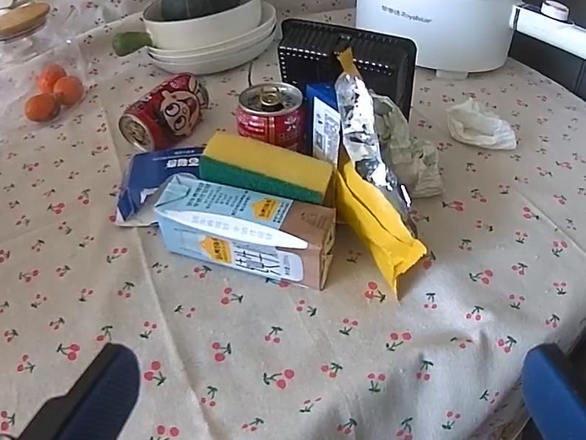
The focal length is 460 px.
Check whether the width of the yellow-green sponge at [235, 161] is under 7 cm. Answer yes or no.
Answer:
yes
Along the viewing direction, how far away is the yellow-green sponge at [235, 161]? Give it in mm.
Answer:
296 mm
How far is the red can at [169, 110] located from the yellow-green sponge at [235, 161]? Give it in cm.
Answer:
14.9 cm
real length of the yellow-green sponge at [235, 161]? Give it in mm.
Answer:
90 mm
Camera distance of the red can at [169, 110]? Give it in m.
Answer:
0.399 m
